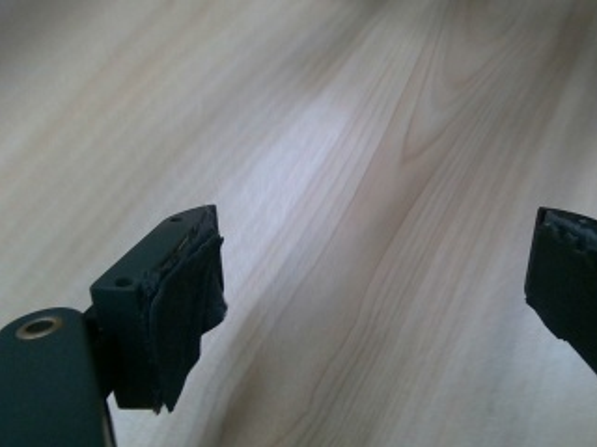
closer one (the point at (504, 347), the point at (538, 45)):
the point at (504, 347)
lens-to-point at (549, 97) distance:
6.5 inches
range to the point at (495, 90):
6.5 inches
further back: the point at (493, 377) or the point at (543, 97):
the point at (543, 97)
the point at (448, 274) range from camera:
5.3 inches
the point at (538, 45)–the point at (448, 274) distance:
4.8 inches
true distance the point at (549, 97) to the point at (543, 97):
0.1 inches
